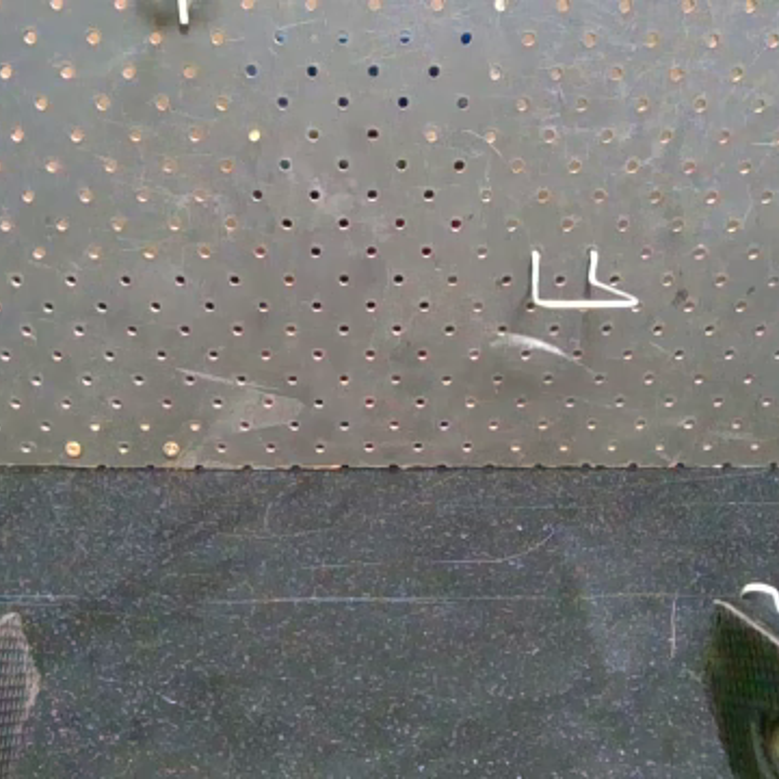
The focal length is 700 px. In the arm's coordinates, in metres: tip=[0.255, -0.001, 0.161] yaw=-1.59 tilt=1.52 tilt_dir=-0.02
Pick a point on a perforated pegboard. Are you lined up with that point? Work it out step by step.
Perforated pegboard: pixel (85, 236)
Going straight down, the gripper lands: below the picture
Offset right in the picture ~ -0.138 m
Offset up in the picture ~ 0.240 m
Picture right, in the arm's axes = (cos(yaw), sin(yaw)) = (cos(-1.59), sin(-1.59)) = (-0.019, -1.000)
Picture up, in the arm's axes = (-sin(yaw), cos(yaw)) = (1.000, -0.019)
Move = offset right * picture right + offset up * picture up = -0.138 * (-0.019, -1.000) + 0.240 * (1.000, -0.019) = (0.243, 0.133) m
Target = tip + move = (0.255, -0.001) + (0.243, 0.133) = (0.498, 0.132) m
Distance to move = sqrt(0.243**2 + 0.133**2) = 0.277 m
Lined up (within 0.02 m)? 0.277 >= 0.02, so no
